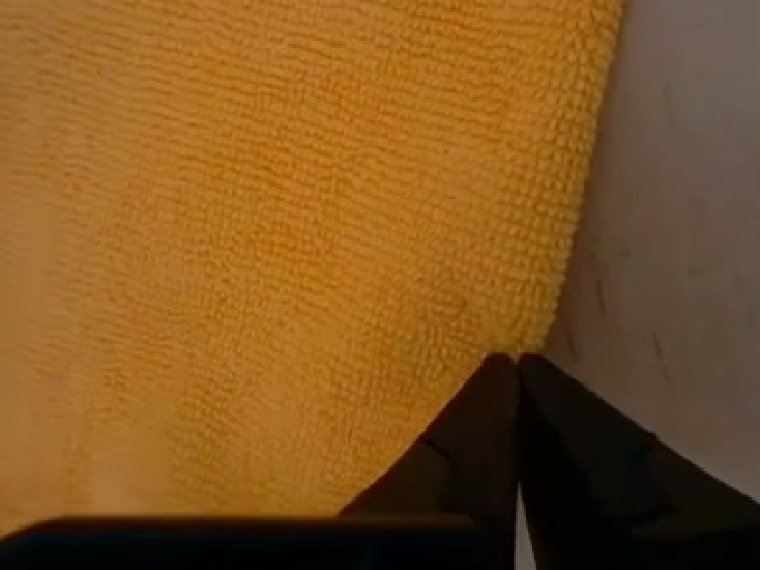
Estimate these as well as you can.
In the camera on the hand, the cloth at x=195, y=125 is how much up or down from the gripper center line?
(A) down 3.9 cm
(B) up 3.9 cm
B
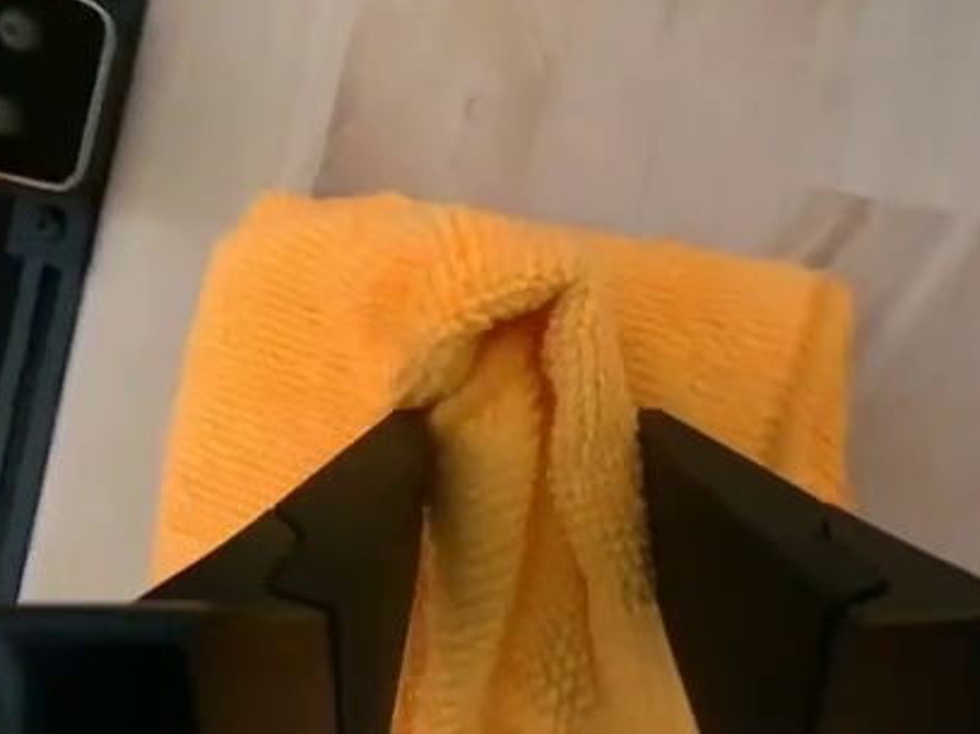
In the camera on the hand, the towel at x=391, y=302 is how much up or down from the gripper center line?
up 1.4 cm
